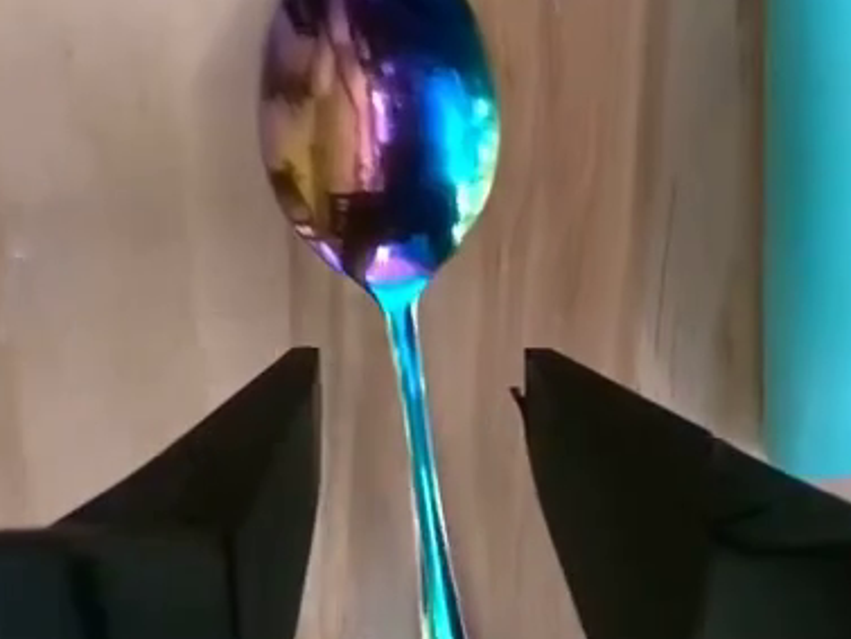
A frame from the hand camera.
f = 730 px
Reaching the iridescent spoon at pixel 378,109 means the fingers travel one centimetre left, four centimetres up and one centimetre forward.
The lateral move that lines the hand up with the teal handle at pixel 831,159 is six centimetres right.
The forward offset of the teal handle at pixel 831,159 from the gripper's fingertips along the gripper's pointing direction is one centimetre.
